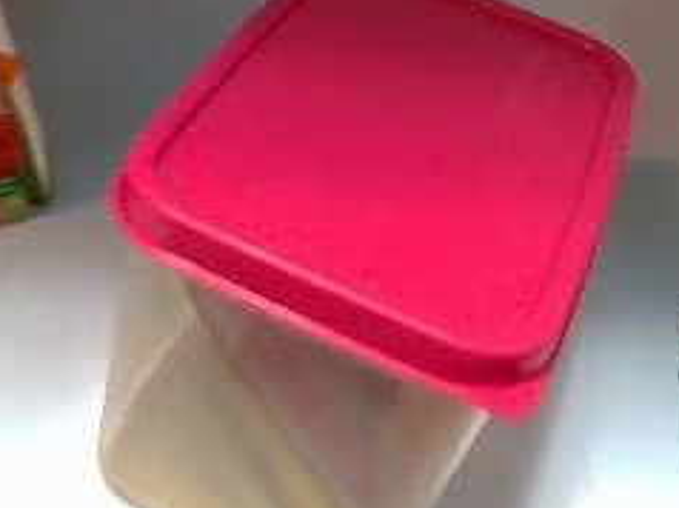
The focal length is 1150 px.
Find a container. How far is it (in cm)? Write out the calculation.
Location: (363, 209)
Edges: (118, 185), (551, 356)
Apparent span = √((551 - 118)² + (356 - 185)²) = 466 px
Actual span ≈ 5.9 cm
Distance from the camera = focal length × actual span / apparent span = 1150 × 5.9 / 466 = 14.6 cm
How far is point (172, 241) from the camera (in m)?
0.148
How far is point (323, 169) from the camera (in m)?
0.159
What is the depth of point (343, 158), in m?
0.162
